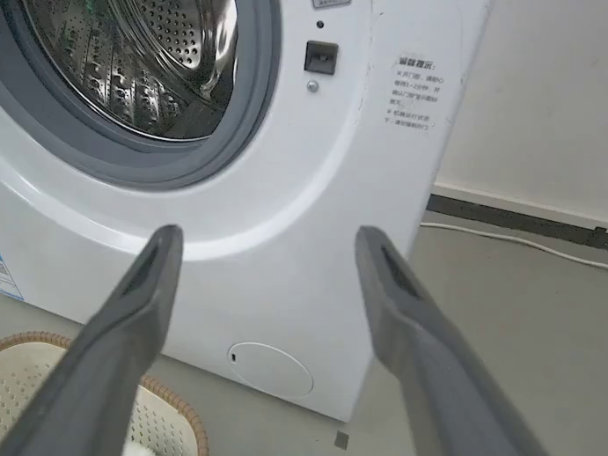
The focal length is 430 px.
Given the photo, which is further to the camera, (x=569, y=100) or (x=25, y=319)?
(x=569, y=100)

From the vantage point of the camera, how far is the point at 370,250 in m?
0.103

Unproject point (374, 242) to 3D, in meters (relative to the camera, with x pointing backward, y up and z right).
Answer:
(-0.105, -0.003, 0.016)

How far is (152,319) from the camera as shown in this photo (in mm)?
83

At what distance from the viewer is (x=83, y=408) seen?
6.2 cm

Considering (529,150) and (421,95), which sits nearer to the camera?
(421,95)

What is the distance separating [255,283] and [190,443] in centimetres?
17.2

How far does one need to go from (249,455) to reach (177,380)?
0.145 m

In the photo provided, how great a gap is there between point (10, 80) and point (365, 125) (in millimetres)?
378

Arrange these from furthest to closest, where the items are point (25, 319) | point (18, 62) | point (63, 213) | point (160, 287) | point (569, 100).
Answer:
point (569, 100), point (25, 319), point (63, 213), point (18, 62), point (160, 287)

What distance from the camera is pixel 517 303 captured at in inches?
31.34

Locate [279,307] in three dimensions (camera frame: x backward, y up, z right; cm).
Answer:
(-46.0, -8.4, -2.7)

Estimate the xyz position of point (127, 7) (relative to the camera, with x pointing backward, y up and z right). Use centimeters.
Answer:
(-59.9, 32.6, -26.0)

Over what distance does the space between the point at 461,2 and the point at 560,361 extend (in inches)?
25.56

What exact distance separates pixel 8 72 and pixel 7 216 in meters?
0.192

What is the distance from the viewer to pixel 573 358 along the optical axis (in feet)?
2.359

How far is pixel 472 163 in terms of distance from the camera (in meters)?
0.891

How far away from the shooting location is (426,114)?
29.2 centimetres

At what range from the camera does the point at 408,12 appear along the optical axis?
25.8cm

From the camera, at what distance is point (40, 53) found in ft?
1.514

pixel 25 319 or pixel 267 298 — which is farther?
pixel 25 319

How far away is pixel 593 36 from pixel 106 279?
2.691 ft

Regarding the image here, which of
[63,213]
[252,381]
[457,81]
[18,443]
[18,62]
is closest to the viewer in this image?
[18,443]
